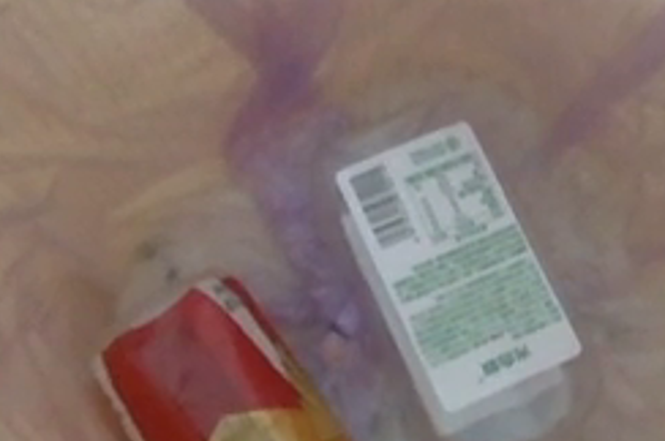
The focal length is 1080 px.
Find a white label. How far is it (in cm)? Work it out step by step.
Position in the image: (426, 205)
Endpoints: (396, 147), (516, 385)
Size in pixels = sqrt((516 - 396)^2 + (385 - 147)^2) = 267 px
True size: about 9.4 cm
Distance from the camera = focal length * true size / size in pixels = 1080 * 9.4 / 267 = 38.0 cm
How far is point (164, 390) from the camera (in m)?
0.347
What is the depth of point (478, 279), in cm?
37.7
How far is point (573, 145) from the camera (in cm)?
40.7
